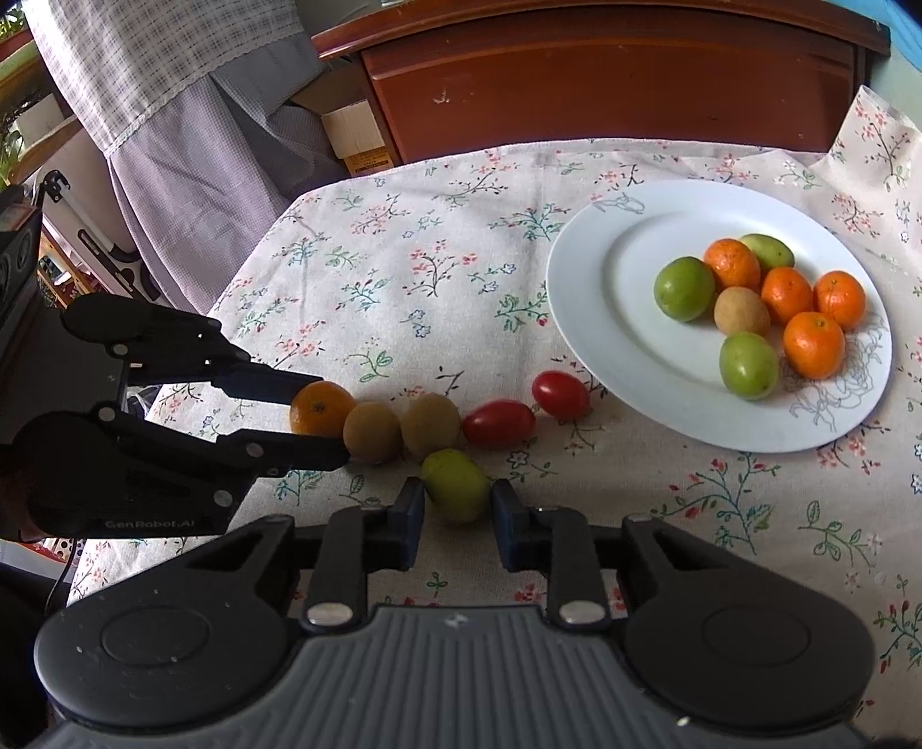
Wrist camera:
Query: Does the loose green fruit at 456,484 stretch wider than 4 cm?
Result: No
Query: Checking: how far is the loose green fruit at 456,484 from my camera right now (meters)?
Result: 0.141 m
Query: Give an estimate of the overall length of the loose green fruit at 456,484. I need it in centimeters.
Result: 2.8 cm
